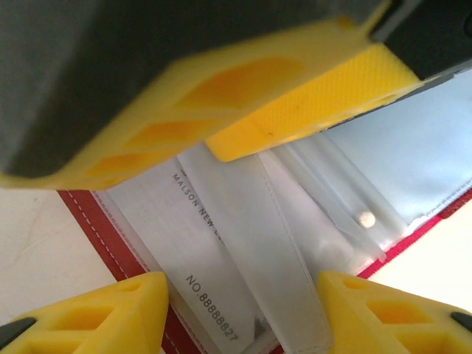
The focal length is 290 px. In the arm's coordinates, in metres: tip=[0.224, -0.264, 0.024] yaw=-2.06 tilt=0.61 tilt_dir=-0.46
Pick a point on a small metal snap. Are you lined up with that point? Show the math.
Small metal snap: at (363, 217)
Spot straight below the gripper: (241, 280)
Offset right in the image ≈ 0.044 m
Offset up in the image ≈ 0.021 m
Image right, in the arm's axes = (cos(yaw), sin(yaw)) = (cos(-2.06), sin(-2.06)) = (-0.470, -0.883)
Image up, in the arm's axes = (-sin(yaw), cos(yaw)) = (0.883, -0.470)
Move = offset right × image right + offset up × image up = 0.044 × (-0.470, -0.883) + 0.021 × (0.883, -0.470) = (-0.002, -0.049) m
Target = tip + move = (0.224, -0.264) + (-0.002, -0.049) = (0.222, -0.313) m
Distance to move = √((-0.002)² + (-0.049)²) = 0.049 m
Lined up (within 0.02 m)? 0.049 ≥ 0.02, so no
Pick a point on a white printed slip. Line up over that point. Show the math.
White printed slip: at (199, 279)
Spot straight below the gripper: (241, 280)
Offset right in the image ≈ -0.015 m
Offset up in the image ≈ 0.000 m
Image right, in the arm's axes = (cos(yaw), sin(yaw)) = (cos(-2.06), sin(-2.06)) = (-0.470, -0.883)
Image up, in the arm's axes = (-sin(yaw), cos(yaw)) = (0.883, -0.470)
Move = offset right × image right + offset up × image up = -0.015 × (-0.470, -0.883) + 0.000 × (0.883, -0.470) = (0.007, 0.013) m
Target = tip + move = (0.224, -0.264) + (0.007, 0.013) = (0.231, -0.251) m
Distance to move = √(0.007² + 0.013²) = 0.015 m
Lined up before moving (within 0.02 m)? 0.015 < 0.02, so yes
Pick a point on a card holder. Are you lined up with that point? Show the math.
Card holder: at (88, 214)
Spot straight below the gripper: (241, 280)
Offset right in the image ≈ -0.057 m
Offset up in the image ≈ 0.023 m
Image right, in the arm's axes = (cos(yaw), sin(yaw)) = (cos(-2.06), sin(-2.06)) = (-0.470, -0.883)
Image up, in the arm's axes = (-sin(yaw), cos(yaw)) = (0.883, -0.470)
Move = offset right × image right + offset up × image up = -0.057 × (-0.470, -0.883) + 0.023 × (0.883, -0.470) = (0.047, 0.040) m
Target = tip + move = (0.224, -0.264) + (0.047, 0.040) = (0.271, -0.224) m
Distance to move = √(0.047² + 0.040²) = 0.062 m
Lined up (within 0.02 m)? 0.062 ≥ 0.02, so no
